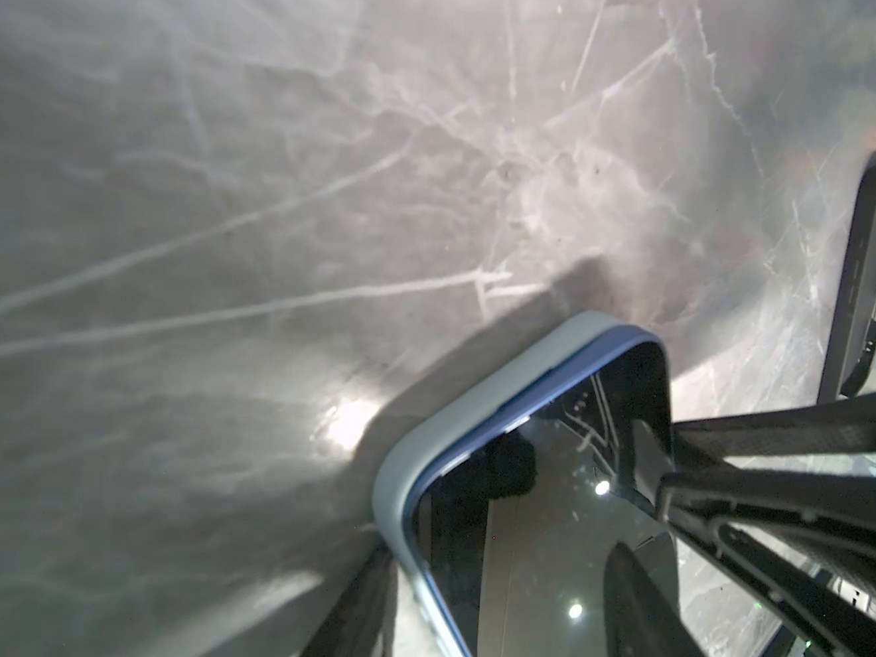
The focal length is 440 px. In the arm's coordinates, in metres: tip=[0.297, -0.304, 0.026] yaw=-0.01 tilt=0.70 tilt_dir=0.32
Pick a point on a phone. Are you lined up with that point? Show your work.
Phone: pixel (518, 484)
Going straight down, the gripper lands at: (481, 554)
Offset right in the picture ≈ 0.010 m
Offset up in the picture ≈ 0.012 m
Picture right, in the arm's axes = (cos(yaw), sin(yaw)) = (cos(-0.01), sin(-0.01)) = (1.000, -0.010)
Picture up, in the arm's axes = (-sin(yaw), cos(yaw)) = (0.010, 1.000)
Move = offset right × picture right + offset up × picture up = 0.010 × (1.000, -0.010) + 0.012 × (0.010, 1.000) = (0.010, 0.012) m
New position = tip + move = (0.297, -0.304) + (0.010, 0.012) = (0.307, -0.292) m
Length of the move = √(0.010² + 0.012²) = 0.016 m
Lined up (within 0.02 m)? 0.016 < 0.02, so yes
